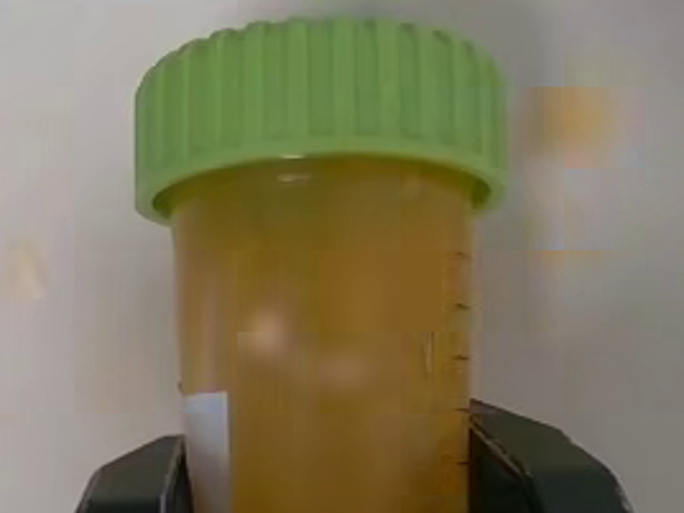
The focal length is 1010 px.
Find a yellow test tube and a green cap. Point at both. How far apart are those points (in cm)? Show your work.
Yellow test tube: at (320, 156), depth ≈ 8.1 cm
Green cap: at (292, 90), depth ≈ 8.1 cm
Offset across the image ≈ 0.6 cm
Depth offset = 8.1 − 8.1 = 0.0 cm
Distance = √(offset across the image² + depth offset²) = √(0.6² + 0.0²) = 0.6 cm
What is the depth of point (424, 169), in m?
0.08
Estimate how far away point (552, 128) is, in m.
0.11
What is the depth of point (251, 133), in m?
0.08
